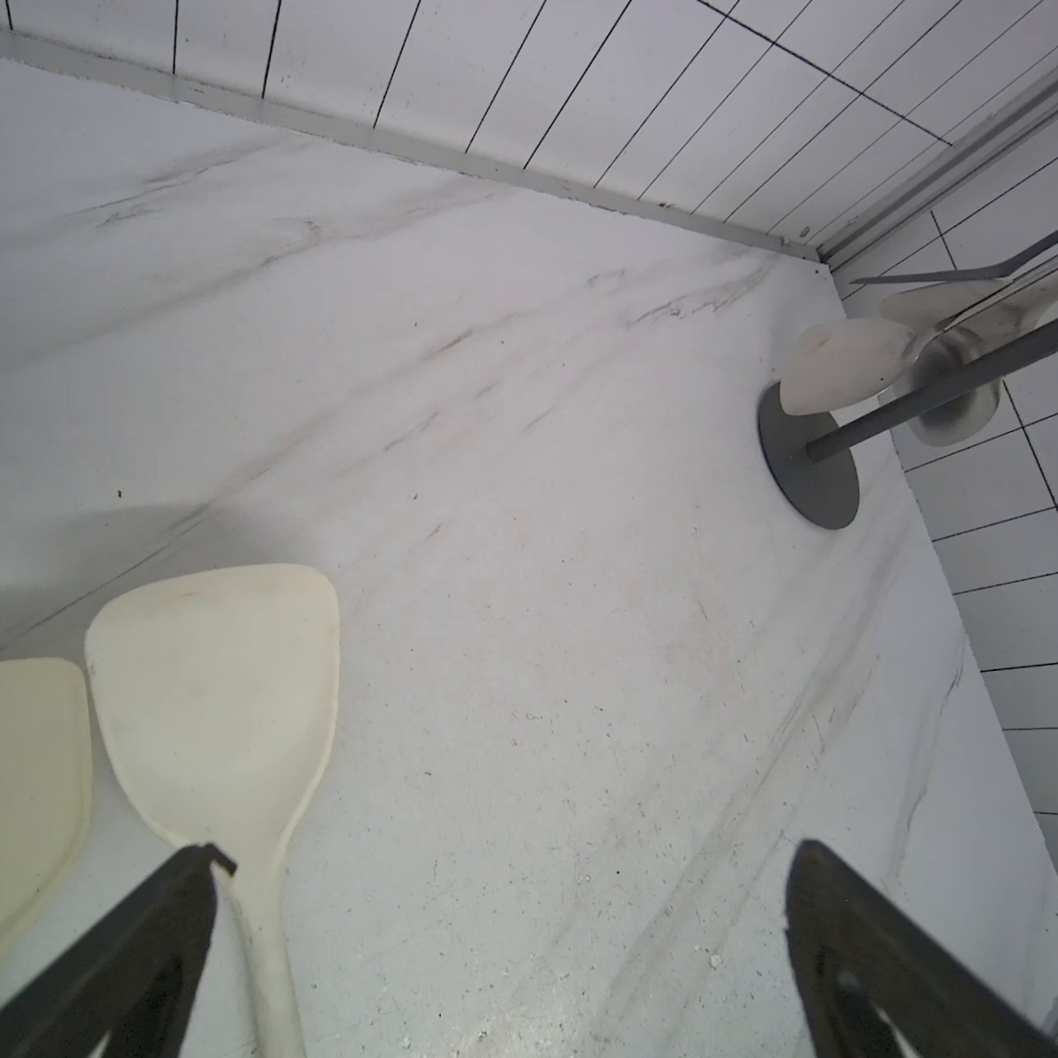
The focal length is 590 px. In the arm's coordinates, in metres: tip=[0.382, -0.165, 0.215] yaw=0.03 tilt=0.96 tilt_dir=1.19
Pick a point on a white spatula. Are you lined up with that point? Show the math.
White spatula: at (210, 651)
Spot straight below the gripper: (254, 818)
Gap right in the image ≈ -0.029 m
Gap up in the image ≈ 0.056 m
Image right, in the arm's axes = (cos(yaw), sin(yaw)) = (cos(0.03), sin(0.03)) = (1.000, 0.030)
Image up, in the arm's axes = (-sin(yaw), cos(yaw)) = (-0.030, 1.000)
Move = gap right · image right + gap up · image up = -0.029 · (1.000, 0.030) + 0.056 · (-0.030, 1.000) = (-0.031, 0.055) m
Goal = tip + move = (0.382, -0.165) + (-0.031, 0.055) = (0.351, -0.110) m
Distance to move = √((-0.031)² + 0.055²) = 0.063 m
Lined up (within 0.02 m)? 0.063 ≥ 0.02, so no
